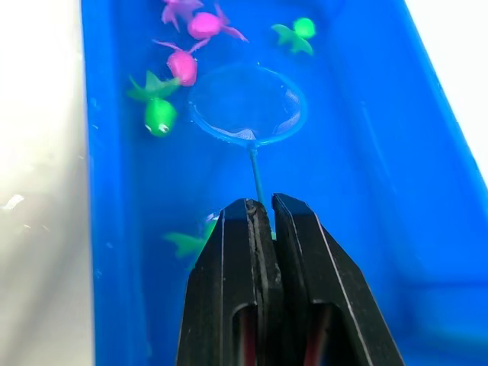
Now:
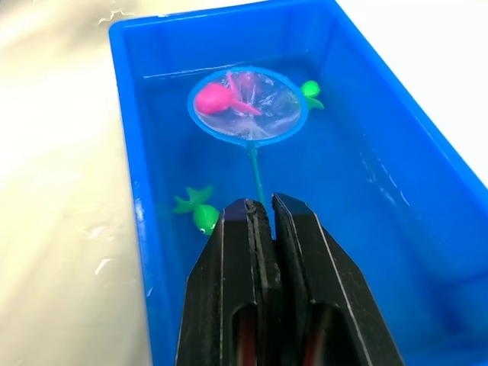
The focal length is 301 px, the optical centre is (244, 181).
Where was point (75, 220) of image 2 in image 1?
out of view
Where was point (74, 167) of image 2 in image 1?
out of view
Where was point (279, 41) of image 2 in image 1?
out of view
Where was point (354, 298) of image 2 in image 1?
on the gripper
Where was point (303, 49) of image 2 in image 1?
out of view
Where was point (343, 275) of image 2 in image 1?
on the gripper
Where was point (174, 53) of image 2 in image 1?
out of view
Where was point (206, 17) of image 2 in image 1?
out of view
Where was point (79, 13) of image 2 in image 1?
out of view
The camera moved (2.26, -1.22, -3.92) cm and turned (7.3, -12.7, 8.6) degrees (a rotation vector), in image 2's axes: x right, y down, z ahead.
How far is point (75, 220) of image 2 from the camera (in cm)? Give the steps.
Match in image 1: out of view, so can't triangulate
Estimated depth ≈ 23.3 cm
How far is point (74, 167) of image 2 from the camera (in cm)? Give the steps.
Match in image 1: out of view, so can't triangulate
Estimated depth ≈ 25.5 cm
